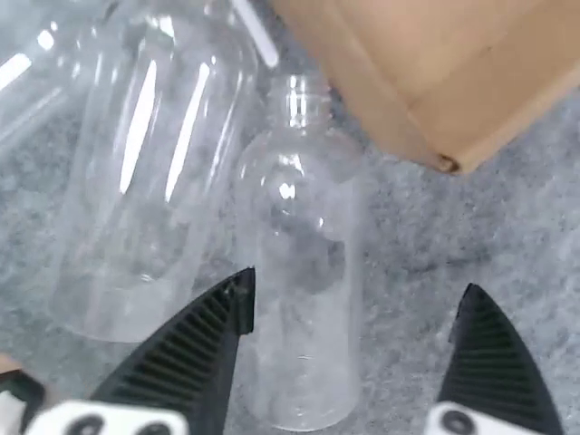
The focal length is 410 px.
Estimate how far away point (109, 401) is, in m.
0.08
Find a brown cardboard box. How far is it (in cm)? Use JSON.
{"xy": [441, 79], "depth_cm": 14.7}
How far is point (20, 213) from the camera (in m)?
0.14
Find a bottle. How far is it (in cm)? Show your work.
Pixel: (299, 206)
Edge pixels: (238, 252), (361, 252)
Apparent size = 361 - 238 = 123 px
Actual size ≈ 4.8 cm
Depth = focal length × actual size / apparent size = 410 × 4.8 / 123 = 16.0 cm
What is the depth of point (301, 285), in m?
0.16
